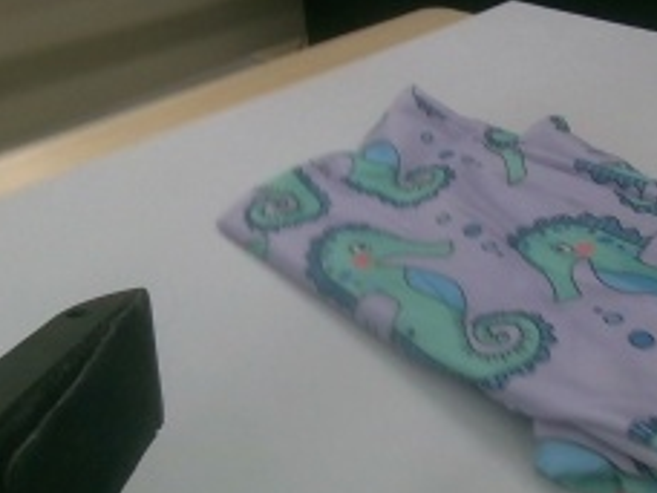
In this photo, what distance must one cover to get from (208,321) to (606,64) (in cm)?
36.6

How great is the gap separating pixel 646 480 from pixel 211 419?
14.3cm

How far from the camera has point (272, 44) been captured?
5.857 ft

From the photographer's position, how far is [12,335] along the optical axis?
0.27 metres

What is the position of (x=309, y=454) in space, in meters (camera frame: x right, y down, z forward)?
(-0.006, 0.069, 0.206)

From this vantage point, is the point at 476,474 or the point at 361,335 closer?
the point at 476,474

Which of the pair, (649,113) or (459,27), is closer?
(649,113)

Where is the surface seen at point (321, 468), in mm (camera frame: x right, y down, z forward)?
(-2, 72, 201)

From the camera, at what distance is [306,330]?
254mm

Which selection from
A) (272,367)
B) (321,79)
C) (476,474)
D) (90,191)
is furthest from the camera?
(321,79)

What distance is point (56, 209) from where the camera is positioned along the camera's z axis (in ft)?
1.14

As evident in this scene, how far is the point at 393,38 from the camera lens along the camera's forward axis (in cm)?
60.1

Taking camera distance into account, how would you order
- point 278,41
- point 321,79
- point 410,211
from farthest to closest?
point 278,41, point 321,79, point 410,211

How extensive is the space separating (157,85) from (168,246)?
1.39 meters

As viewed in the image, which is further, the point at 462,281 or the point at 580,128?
the point at 580,128

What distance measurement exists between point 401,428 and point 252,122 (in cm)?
26.3

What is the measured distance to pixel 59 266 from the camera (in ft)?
1.00

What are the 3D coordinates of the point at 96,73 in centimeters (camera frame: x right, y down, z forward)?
(-52.7, -39.4, 148.3)

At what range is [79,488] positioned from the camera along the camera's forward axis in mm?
74

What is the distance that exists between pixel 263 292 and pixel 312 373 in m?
0.05

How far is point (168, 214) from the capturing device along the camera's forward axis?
0.34 metres

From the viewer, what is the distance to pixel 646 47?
483 millimetres

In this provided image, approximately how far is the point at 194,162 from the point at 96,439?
31.4cm
